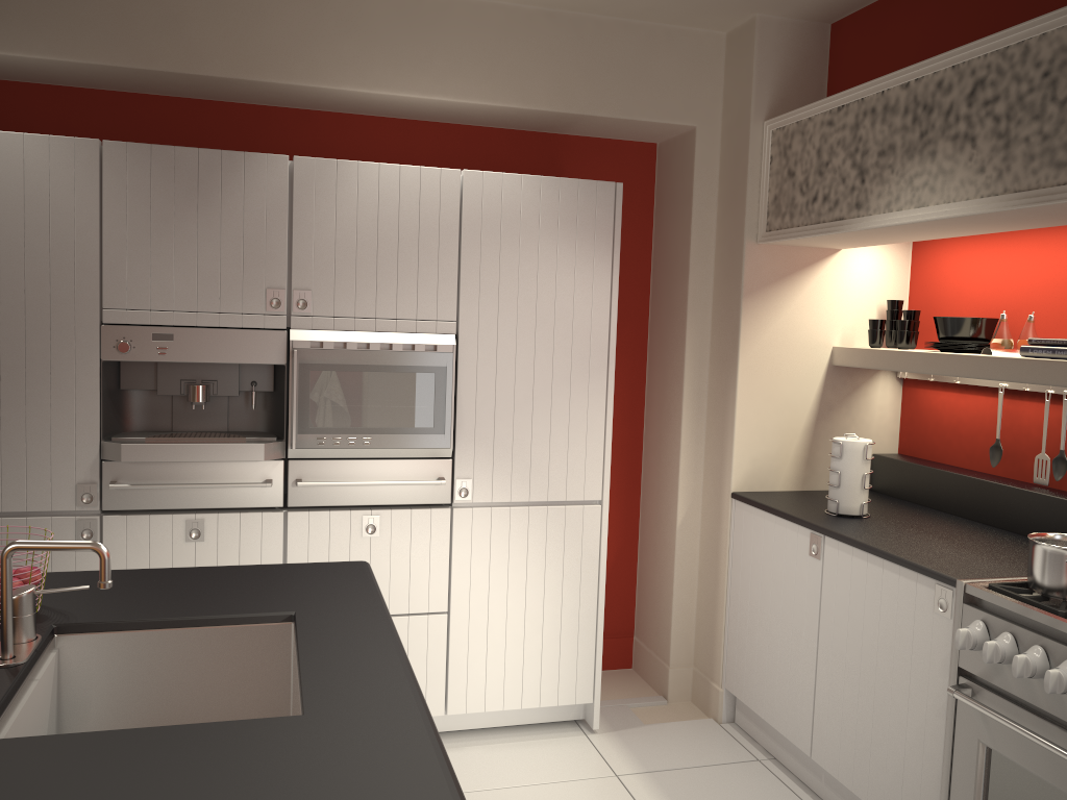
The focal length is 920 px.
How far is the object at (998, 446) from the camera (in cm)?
344.0
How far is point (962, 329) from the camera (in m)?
3.512
